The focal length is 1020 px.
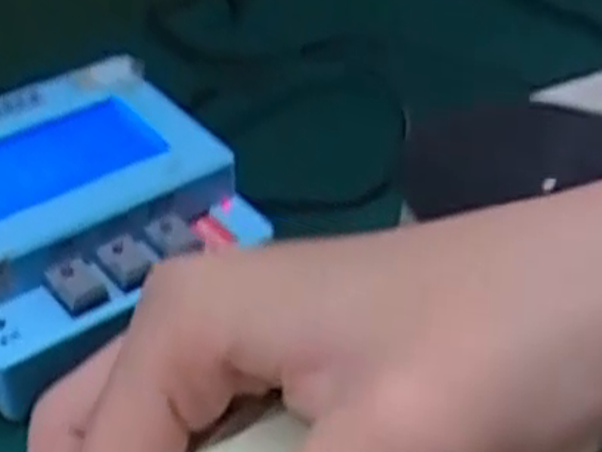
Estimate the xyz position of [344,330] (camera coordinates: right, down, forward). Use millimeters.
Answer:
(7, 16, 158)

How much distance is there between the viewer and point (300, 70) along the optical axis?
0.450m

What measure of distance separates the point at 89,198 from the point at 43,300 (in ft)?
0.122

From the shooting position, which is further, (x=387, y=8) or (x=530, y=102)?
(x=387, y=8)

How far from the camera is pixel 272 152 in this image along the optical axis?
481 millimetres

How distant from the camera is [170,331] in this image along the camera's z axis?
0.561ft

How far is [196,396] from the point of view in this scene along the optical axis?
0.172 m

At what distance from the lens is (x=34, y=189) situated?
1.066 feet

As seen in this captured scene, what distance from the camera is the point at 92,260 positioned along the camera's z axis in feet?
1.036

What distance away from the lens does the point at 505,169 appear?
402 mm

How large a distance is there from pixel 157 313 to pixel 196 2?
0.317m

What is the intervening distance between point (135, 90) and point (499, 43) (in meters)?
0.276

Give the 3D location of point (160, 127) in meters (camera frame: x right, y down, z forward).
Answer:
(-0.049, -0.034, 0.354)

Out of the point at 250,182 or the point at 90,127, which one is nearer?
the point at 90,127

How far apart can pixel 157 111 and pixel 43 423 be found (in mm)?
174

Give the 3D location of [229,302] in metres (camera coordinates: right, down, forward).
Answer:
(-0.012, 0.013, 0.169)

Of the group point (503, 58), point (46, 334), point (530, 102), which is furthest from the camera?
point (503, 58)

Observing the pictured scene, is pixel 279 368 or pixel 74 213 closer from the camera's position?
pixel 279 368

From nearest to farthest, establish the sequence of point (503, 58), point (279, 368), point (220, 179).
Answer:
1. point (279, 368)
2. point (220, 179)
3. point (503, 58)

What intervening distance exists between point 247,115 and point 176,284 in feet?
1.012

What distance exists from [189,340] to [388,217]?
23.6 cm

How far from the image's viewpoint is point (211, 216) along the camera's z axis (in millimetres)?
342

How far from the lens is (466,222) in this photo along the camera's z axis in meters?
0.180
